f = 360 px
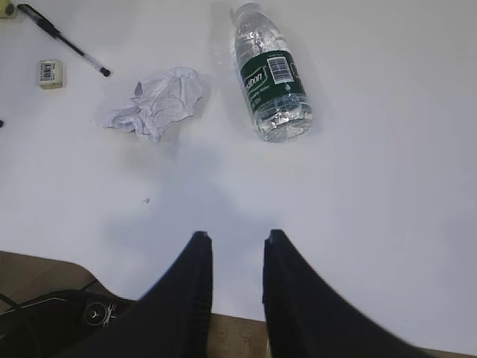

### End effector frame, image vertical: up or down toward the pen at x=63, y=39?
Up

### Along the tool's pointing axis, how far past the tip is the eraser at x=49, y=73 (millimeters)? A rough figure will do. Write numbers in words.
Three hundred thirty-three millimetres

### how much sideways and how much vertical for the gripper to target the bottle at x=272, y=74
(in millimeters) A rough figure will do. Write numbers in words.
Right: forty-two millimetres / up: one millimetre

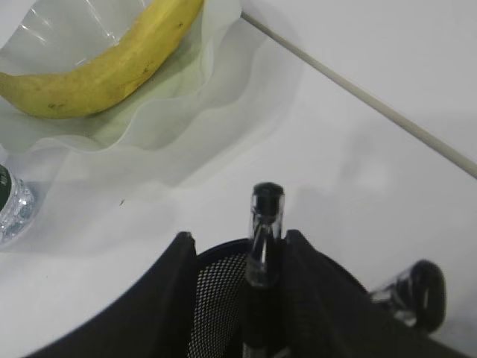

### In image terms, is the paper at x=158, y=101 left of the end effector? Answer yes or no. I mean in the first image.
Yes

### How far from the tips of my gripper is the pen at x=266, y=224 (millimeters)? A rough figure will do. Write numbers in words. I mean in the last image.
Twenty millimetres

